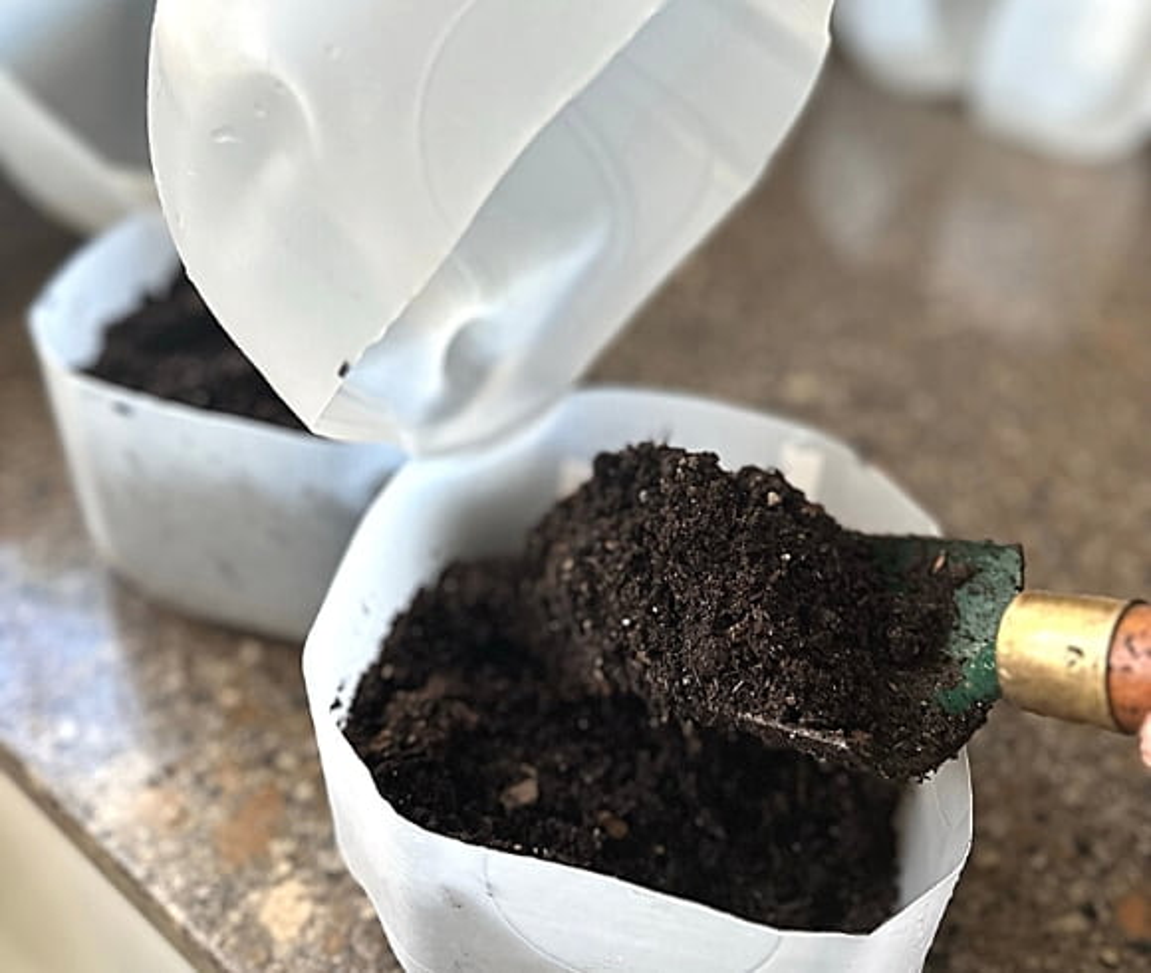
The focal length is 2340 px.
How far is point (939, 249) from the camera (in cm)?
94.3
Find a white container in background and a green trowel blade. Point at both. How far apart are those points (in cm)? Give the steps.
White container in background: at (191, 463), depth ~ 70.3 cm
Green trowel blade: at (969, 602), depth ~ 60.9 cm
Gap in the image plane ~ 22.1 cm
Depth gap = 70.3 - 60.9 = 9.4 cm
Distance = sqrt(gap in the image plane**2 + depth gap**2) = sqrt(22.1**2 + 9.4**2) = 24.0 cm
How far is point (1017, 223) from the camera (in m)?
0.96
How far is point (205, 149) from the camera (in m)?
0.58
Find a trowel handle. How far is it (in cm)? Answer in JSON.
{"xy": [1076, 658], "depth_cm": 55.3}
